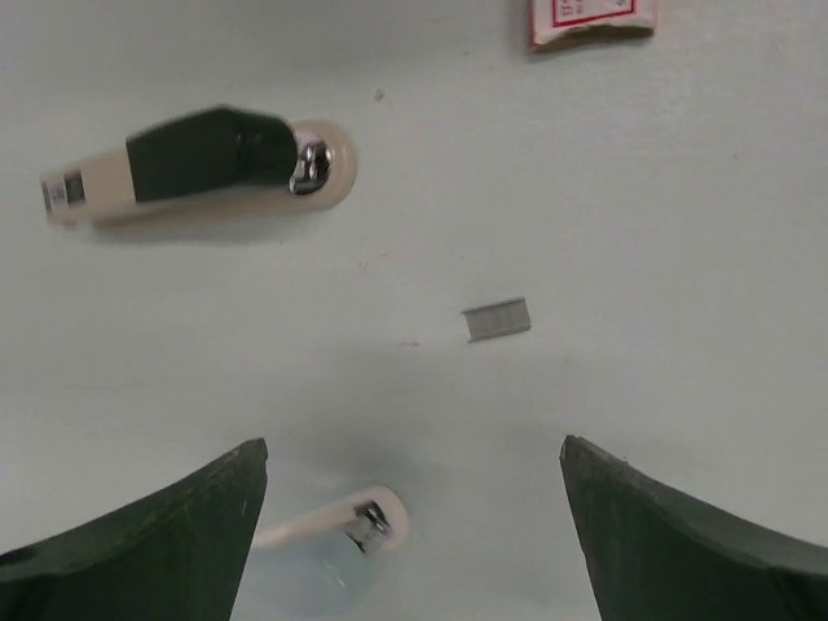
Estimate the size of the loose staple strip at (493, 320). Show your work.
Physical span ≈ 2.6 cm
Edge pixels: (469, 326), (528, 313)
Span in pixels = sqrt((528 - 469)^2 + (326 - 313)^2) = 60 px
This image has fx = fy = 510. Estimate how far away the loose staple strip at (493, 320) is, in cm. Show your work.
Distance from the camera = focal length * physical span / span in pixels = 510 * 2.6 / 60 = 22.1 cm
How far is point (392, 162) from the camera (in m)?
0.209
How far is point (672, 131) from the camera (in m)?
0.173
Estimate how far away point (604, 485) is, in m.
0.114
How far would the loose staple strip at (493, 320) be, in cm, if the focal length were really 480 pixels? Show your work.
Distance from the camera = focal length * physical span / span in pixels = 480 * 2.6 / 60 = 20.8 cm
